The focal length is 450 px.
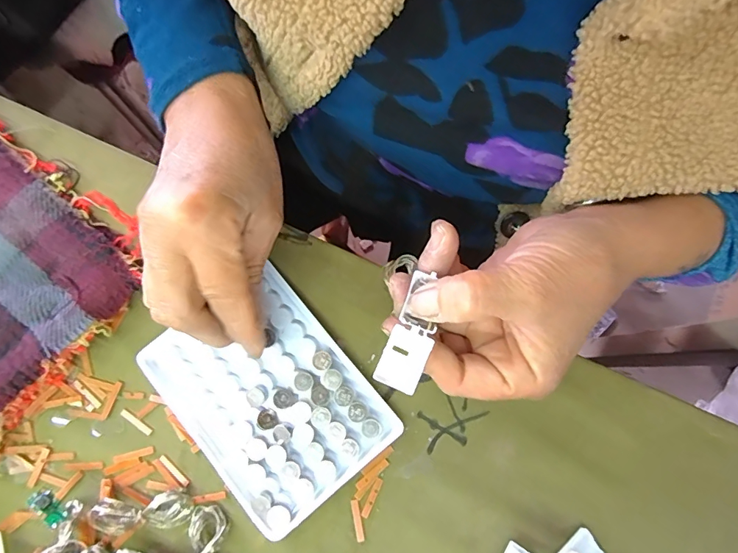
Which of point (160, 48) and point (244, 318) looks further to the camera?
point (160, 48)

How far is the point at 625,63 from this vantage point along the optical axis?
202 mm

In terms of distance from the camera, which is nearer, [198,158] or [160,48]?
[198,158]

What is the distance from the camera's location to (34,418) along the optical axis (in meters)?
0.252

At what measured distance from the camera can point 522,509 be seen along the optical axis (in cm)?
23.6

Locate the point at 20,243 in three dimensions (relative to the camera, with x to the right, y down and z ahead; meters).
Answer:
(-0.202, -0.019, 0.260)

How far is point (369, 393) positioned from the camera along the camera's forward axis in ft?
0.824

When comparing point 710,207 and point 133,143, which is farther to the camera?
point 133,143

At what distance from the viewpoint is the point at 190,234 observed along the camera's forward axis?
7.45 inches

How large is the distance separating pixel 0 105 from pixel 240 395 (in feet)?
0.814

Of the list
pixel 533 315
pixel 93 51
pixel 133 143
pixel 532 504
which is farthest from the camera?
pixel 133 143

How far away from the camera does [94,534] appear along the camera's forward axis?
23.9 centimetres

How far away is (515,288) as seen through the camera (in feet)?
0.606

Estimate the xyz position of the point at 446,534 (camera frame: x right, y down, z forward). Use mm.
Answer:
(42, 140, 236)

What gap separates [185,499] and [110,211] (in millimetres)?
178

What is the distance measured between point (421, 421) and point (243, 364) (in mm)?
108

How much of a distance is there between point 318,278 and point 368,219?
0.526ft

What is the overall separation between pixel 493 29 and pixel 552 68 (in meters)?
0.034

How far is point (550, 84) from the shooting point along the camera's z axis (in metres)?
0.226

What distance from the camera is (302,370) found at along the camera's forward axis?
25.0 centimetres

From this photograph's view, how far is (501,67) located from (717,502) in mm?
259

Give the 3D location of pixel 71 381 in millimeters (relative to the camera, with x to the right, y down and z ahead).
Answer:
(-174, 62, 257)

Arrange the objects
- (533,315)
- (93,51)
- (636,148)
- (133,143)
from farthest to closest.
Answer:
(133,143), (93,51), (636,148), (533,315)
